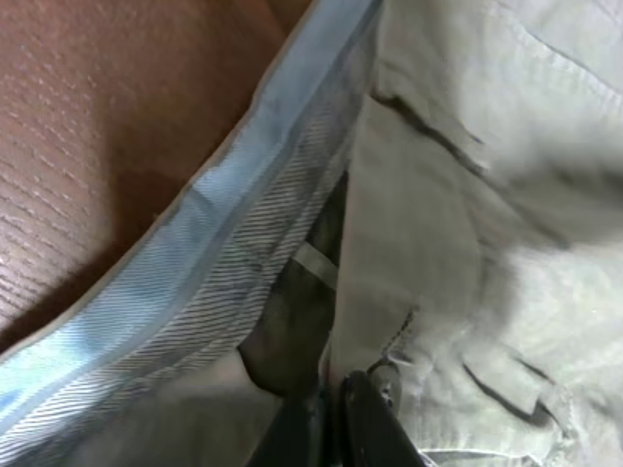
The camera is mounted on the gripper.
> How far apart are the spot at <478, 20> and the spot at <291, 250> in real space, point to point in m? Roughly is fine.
0.11m.
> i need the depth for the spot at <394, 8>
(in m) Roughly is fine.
0.17m.
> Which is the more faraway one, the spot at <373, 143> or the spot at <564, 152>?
The spot at <564, 152>.
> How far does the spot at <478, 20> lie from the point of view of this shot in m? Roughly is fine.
0.18m.
